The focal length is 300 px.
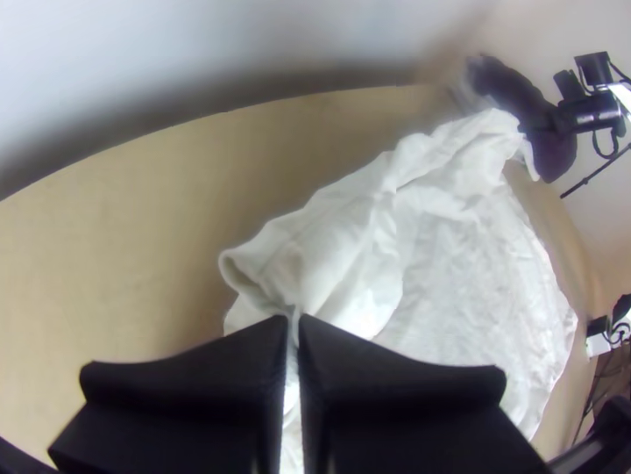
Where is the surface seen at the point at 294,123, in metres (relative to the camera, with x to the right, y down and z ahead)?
(-0.023, -0.134, 0.338)

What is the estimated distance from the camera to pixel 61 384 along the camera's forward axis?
145 mm

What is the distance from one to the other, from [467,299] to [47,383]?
420 millimetres

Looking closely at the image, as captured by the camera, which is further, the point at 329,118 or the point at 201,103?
the point at 201,103

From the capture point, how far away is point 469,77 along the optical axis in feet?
1.68

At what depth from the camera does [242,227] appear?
0.843 ft

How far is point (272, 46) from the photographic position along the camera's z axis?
470 mm

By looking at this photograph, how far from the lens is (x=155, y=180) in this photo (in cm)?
24.4

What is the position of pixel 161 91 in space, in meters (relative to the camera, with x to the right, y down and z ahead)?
(-0.249, -0.243, 0.412)

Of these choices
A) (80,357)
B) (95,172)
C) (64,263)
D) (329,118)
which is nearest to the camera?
(80,357)

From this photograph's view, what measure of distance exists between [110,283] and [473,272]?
38.5 cm

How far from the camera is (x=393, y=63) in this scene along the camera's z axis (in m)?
0.73

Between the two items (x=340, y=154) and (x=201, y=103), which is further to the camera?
(x=201, y=103)

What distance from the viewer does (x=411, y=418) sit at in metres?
0.04

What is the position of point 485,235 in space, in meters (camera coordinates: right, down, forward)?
(0.243, -0.003, 0.382)

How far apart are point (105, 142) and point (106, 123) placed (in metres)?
0.04

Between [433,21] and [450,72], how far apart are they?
40.5 centimetres

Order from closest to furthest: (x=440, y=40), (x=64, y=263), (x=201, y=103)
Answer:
1. (x=64, y=263)
2. (x=201, y=103)
3. (x=440, y=40)

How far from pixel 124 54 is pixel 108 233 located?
0.969 ft

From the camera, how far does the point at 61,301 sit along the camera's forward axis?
0.560ft

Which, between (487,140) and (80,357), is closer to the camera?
(80,357)

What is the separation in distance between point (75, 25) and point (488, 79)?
702 millimetres

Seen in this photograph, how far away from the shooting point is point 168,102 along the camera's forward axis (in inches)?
17.26
